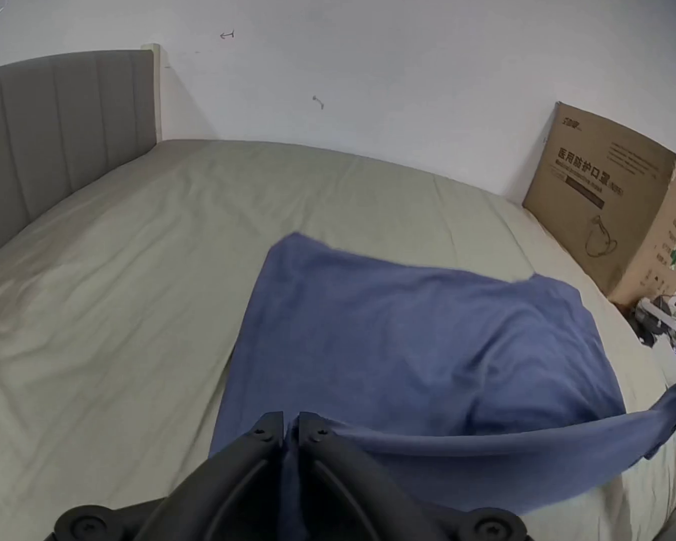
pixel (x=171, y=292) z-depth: 29.0 cm
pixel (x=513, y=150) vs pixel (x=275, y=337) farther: pixel (x=513, y=150)
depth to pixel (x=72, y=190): 46.4 cm
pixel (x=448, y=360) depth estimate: 30.0 cm
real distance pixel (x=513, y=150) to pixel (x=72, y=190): 147.2 cm
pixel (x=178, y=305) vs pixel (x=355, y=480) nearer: pixel (x=355, y=480)
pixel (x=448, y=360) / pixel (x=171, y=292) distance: 32.8 cm
